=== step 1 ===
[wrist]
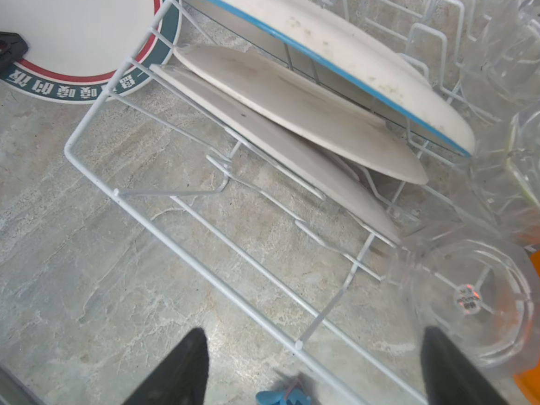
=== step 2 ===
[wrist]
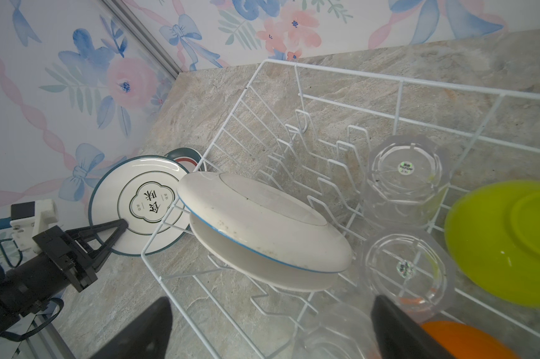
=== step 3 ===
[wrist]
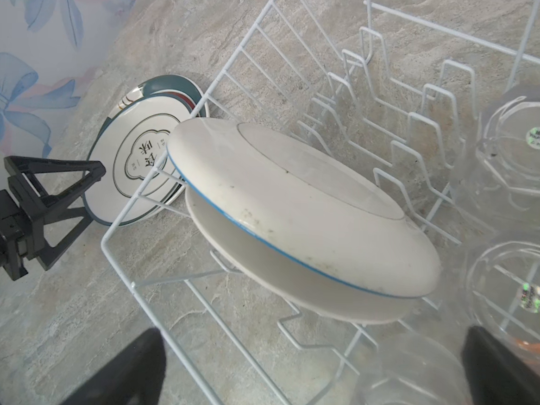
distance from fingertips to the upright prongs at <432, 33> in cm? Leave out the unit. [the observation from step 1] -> 29.4
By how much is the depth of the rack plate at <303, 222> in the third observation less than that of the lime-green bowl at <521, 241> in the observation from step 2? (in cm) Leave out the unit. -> 2.4
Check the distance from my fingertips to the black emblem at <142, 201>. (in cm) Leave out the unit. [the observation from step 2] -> 40.9
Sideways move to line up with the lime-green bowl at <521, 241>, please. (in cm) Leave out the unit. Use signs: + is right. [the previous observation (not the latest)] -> 19.8
